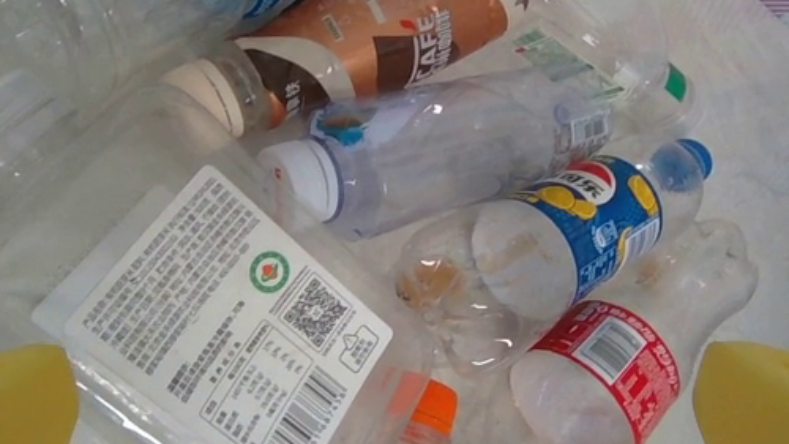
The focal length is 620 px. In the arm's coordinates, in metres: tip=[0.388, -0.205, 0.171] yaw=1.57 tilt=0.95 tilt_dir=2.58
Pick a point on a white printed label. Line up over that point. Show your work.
White printed label: at (218, 318)
Going straight down, the gripper lands at: (164, 360)
Gap right in the image ≈ 0.015 m
Gap up in the image ≈ 0.011 m
Image right, in the arm's axes = (cos(yaw), sin(yaw)) = (cos(1.57), sin(1.57)) = (0.001, 1.000)
Image up, in the arm's axes = (-sin(yaw), cos(yaw)) = (-1.000, 0.001)
Move = gap right · image right + gap up · image up = 0.015 · (0.001, 1.000) + 0.011 · (-1.000, 0.001) = (-0.011, 0.015) m
Goal = tip + move = (0.388, -0.205) + (-0.011, 0.015) = (0.377, -0.190) m
Length of the move = √((-0.011)² + 0.015²) = 0.019 m
Already lined up (within 0.02 m)? 0.019 < 0.02, so yes
